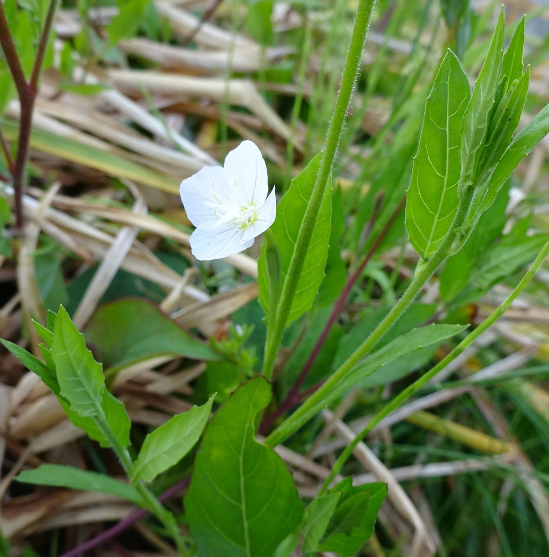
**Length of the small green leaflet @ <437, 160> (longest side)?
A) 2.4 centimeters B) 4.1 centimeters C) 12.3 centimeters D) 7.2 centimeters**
B

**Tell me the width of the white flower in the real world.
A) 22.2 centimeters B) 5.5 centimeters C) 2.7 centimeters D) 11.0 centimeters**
C

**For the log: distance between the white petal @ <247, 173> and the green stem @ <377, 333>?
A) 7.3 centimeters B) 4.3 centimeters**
B

